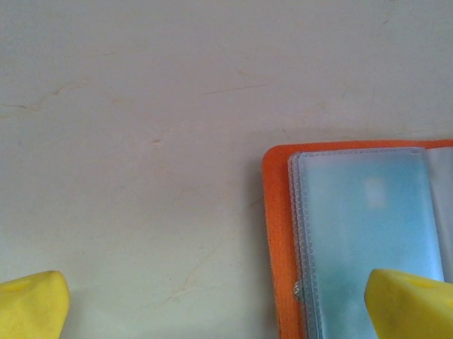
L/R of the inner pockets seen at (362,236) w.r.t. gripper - Right
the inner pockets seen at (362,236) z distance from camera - 10.6 centimeters
